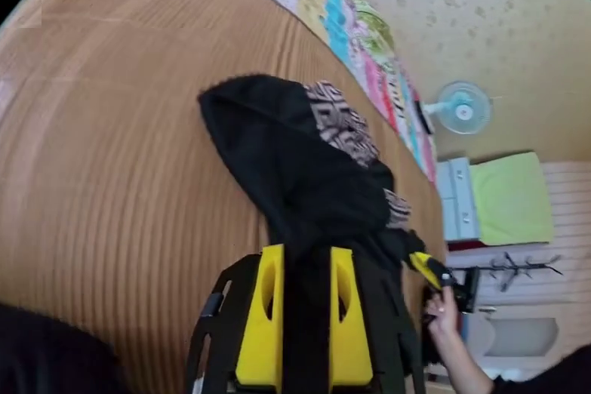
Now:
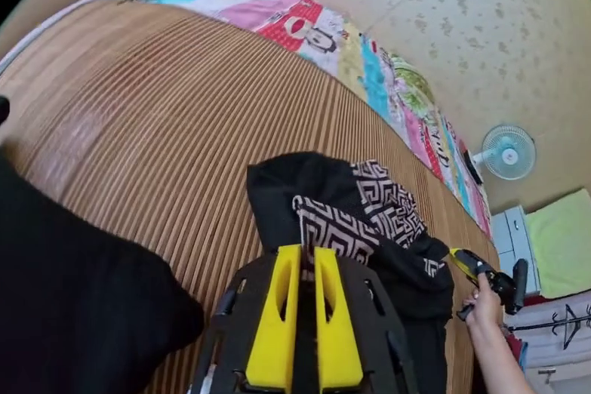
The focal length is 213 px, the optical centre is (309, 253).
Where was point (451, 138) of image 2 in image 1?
[406, 87]
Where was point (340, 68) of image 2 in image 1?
[300, 5]
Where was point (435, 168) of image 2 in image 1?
[391, 119]
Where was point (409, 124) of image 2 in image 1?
[368, 71]
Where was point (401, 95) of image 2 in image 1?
[361, 39]
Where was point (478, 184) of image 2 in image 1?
[429, 134]
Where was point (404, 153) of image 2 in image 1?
[362, 100]
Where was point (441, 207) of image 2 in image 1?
[395, 159]
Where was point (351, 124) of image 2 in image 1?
[311, 67]
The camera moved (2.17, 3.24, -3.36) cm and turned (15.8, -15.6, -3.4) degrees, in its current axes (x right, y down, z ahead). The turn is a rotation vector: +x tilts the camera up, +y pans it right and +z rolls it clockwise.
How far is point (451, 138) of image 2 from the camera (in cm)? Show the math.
Same point in image 1: (406, 87)
Lens distortion: too large to triangulate
Depth ≈ 97.2 cm
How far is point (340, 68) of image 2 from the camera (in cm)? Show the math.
Same point in image 1: (300, 5)
Lens distortion: too large to triangulate
Depth ≈ 43.3 cm
